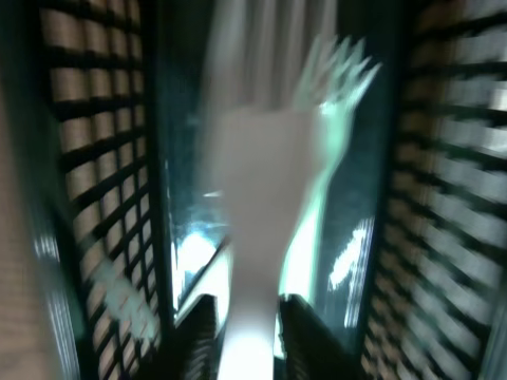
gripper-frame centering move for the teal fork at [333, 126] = right: 3.7 centimetres, up: 3.4 centimetres
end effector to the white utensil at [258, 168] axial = 6.2 centimetres
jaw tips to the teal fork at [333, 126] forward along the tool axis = 6.8 centimetres
